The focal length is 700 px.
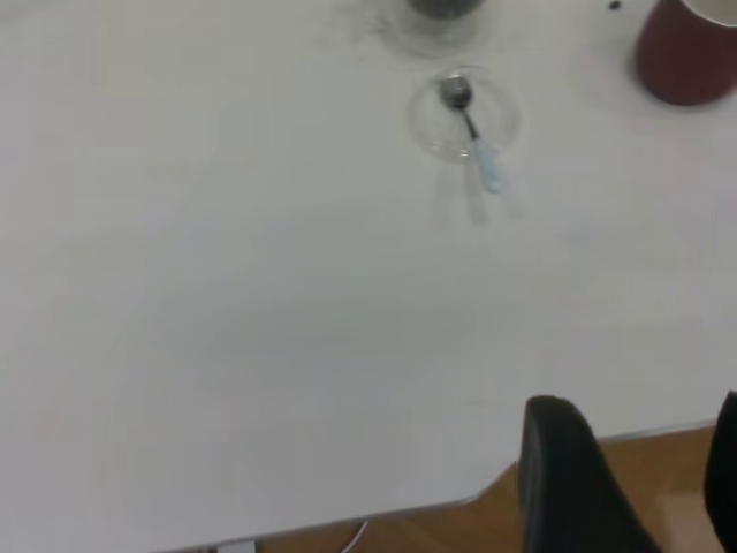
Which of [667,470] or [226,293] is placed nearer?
[226,293]

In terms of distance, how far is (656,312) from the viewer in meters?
0.49

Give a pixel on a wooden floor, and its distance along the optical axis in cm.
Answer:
(439, 532), 101.0 cm

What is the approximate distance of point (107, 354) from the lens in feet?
1.59

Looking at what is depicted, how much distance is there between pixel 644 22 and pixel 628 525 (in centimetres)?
61.6

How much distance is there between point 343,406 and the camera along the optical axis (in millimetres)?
469

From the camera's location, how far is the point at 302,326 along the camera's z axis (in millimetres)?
493

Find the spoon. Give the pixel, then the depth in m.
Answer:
(473, 133), 0.555 m

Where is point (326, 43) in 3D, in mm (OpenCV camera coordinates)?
(-42, -205, 602)

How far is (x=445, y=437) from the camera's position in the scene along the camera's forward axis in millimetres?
459

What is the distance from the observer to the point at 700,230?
1.707 feet

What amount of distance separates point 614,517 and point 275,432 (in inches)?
15.56

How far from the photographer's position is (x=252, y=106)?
1.883 ft

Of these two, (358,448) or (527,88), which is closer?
(358,448)

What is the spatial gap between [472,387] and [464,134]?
207mm

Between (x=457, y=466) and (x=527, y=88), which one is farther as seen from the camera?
(x=527, y=88)

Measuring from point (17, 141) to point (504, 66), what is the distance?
0.40 meters

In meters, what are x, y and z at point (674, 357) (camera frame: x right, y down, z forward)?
(0.200, 0.049, 0.479)

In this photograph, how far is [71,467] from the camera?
455mm
